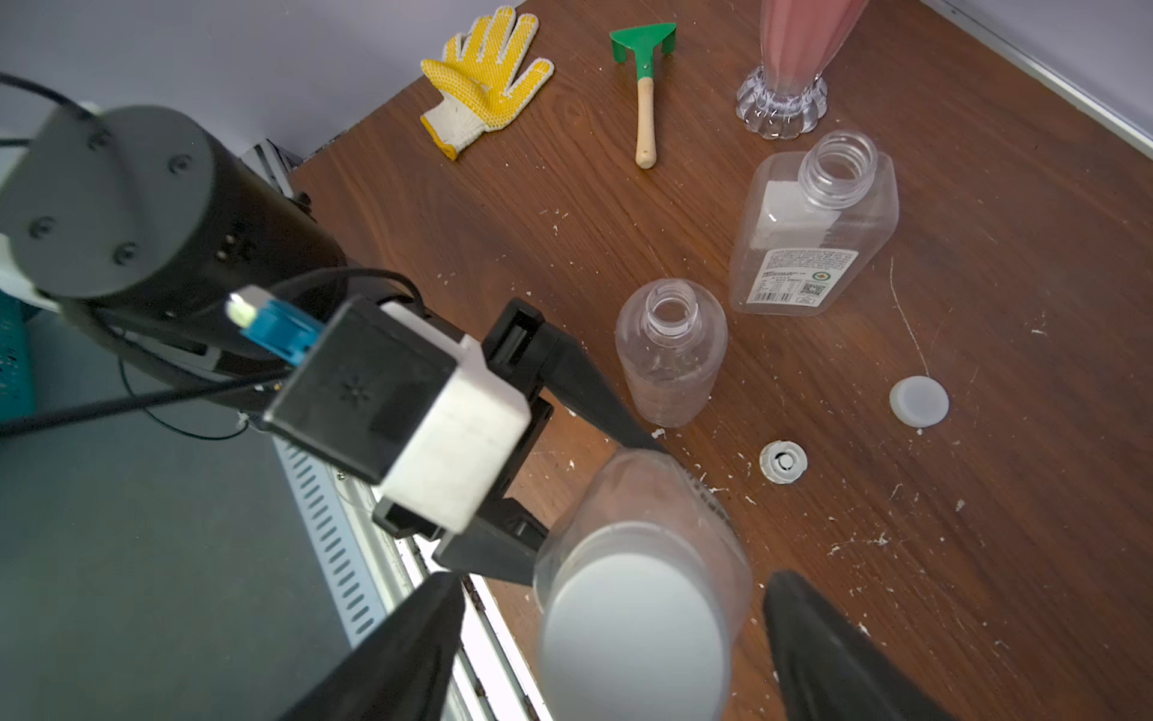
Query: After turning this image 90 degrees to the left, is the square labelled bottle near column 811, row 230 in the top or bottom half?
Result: Top.
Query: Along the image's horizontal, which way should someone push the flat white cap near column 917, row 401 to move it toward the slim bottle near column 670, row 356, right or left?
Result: Left.
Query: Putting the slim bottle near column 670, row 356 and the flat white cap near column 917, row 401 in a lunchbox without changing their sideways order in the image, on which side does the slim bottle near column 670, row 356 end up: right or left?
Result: Left.
